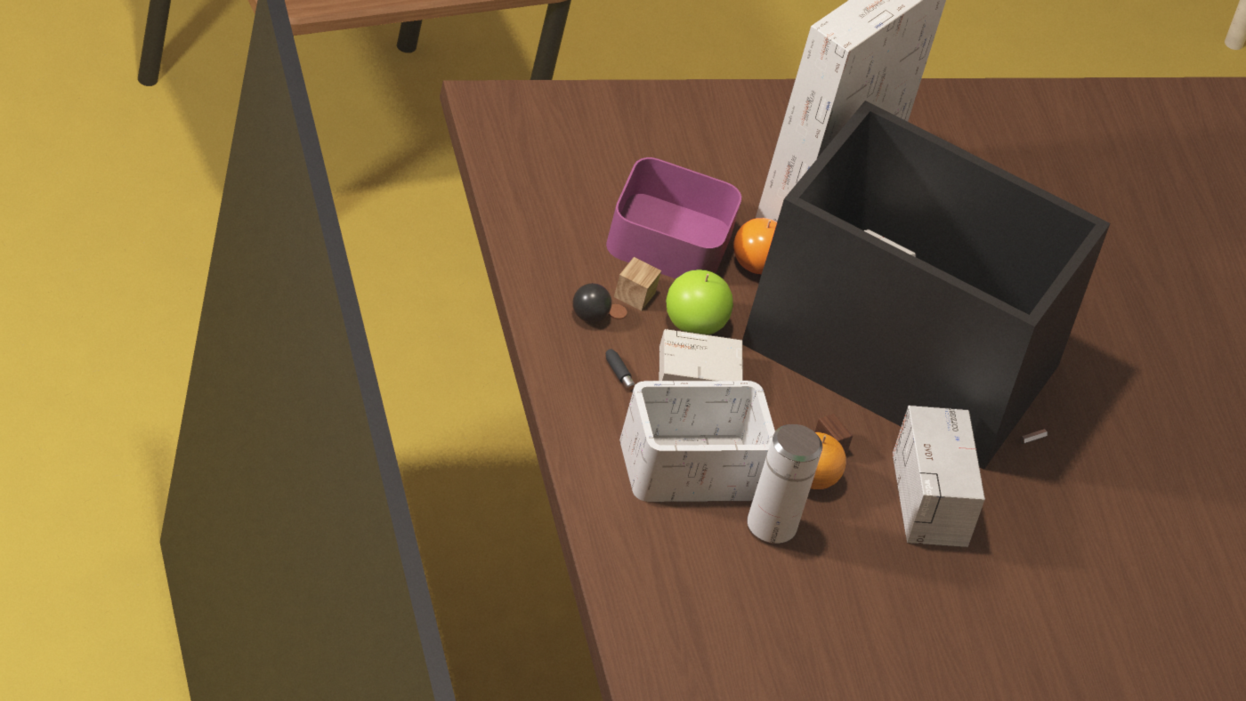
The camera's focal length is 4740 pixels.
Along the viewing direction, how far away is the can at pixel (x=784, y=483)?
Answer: The can at pixel (x=784, y=483) sits about 4.89 m away.
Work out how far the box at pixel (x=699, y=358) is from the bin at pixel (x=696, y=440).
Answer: roughly 0.10 m
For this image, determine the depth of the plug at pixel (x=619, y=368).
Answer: 5.08 m, roughly.
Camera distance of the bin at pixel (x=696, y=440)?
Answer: The bin at pixel (x=696, y=440) sits about 5.04 m away.
